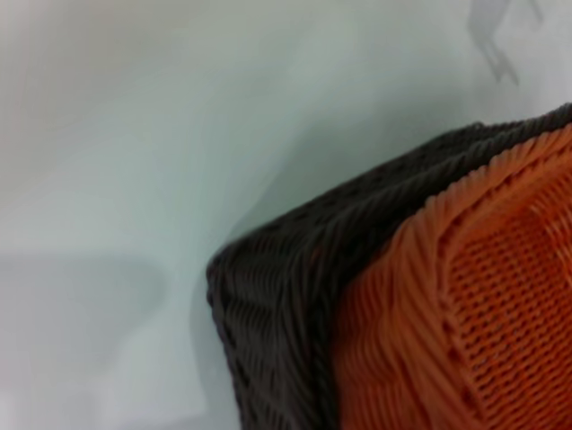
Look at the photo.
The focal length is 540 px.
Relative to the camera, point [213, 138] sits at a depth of 25.9 centimeters.
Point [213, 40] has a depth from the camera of 25.1 centimeters.
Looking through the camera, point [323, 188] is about 30.6 centimeters away.
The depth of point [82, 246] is 22.6 centimeters.
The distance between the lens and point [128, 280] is 24.1 centimeters.
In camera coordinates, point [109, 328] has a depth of 23.8 centimeters.
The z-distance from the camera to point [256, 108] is 27.2 centimeters.
